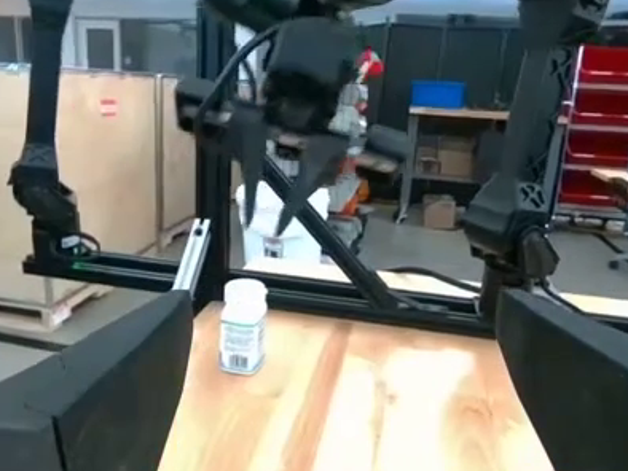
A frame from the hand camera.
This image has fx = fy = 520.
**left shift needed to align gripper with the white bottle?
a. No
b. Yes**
b. Yes

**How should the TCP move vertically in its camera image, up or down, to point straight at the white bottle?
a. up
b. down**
b. down

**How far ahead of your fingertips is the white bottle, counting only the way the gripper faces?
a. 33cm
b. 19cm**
a. 33cm

